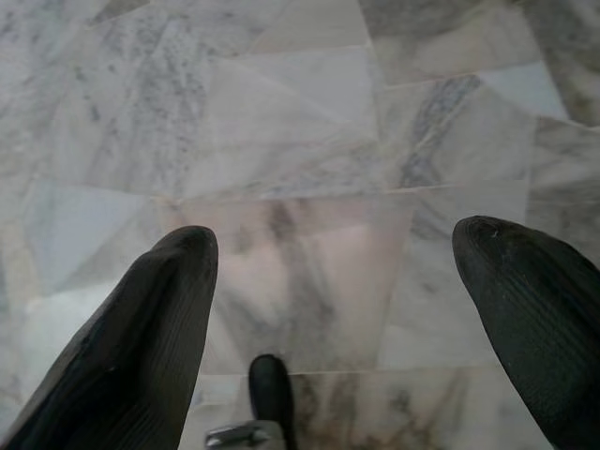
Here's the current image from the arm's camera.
> More than 100 cm between the camera and the spot at pixel <425, 294>?
(a) Yes
(b) No
(b)
> How far is the spot at pixel <52, 198> from me, looking through this camera?
(a) 77.6 cm
(b) 49.1 cm
(c) 31.0 cm
(a)
> Depth reading at the spot at pixel <108, 231>?
(a) 155.1 cm
(b) 74.8 cm
(b)
> Checking: how far is the spot at pixel <294, 28> from my camera right now?
(a) 132.1 cm
(b) 53.2 cm
(c) 33.8 cm
(d) 83.8 cm
(d)
> Along the viewing direction, how far away is the spot at pixel <203, 27>?
(a) 136.0 cm
(b) 84.0 cm
(b)
